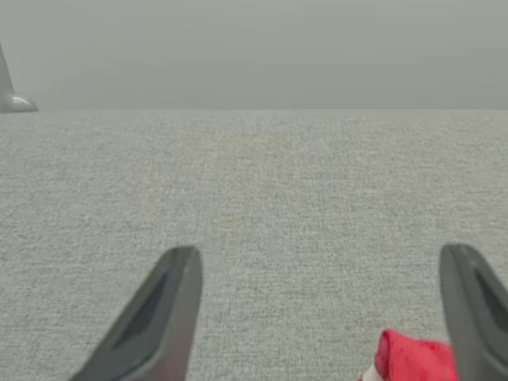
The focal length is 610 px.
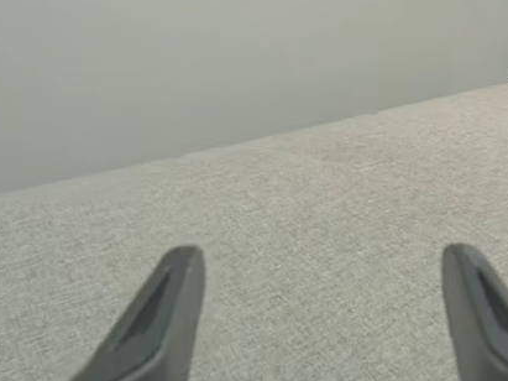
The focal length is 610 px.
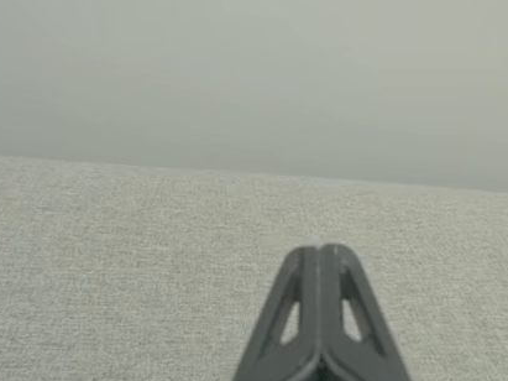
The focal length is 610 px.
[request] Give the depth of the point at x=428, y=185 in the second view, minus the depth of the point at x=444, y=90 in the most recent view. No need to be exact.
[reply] -323 millimetres.
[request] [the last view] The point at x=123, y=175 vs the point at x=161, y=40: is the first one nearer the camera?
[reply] Yes.
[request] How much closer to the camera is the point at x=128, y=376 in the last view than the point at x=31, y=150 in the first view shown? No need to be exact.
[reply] 133 millimetres.
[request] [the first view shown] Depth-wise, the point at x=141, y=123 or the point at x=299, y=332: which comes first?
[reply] The point at x=299, y=332.
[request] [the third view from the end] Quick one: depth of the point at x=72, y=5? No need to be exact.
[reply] 669 millimetres.
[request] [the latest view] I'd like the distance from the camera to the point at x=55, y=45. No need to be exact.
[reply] 661 millimetres.
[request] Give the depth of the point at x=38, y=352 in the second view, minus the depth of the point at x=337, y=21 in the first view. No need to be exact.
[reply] -416 millimetres.
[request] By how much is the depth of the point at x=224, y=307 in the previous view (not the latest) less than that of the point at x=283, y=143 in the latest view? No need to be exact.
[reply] 462 millimetres.
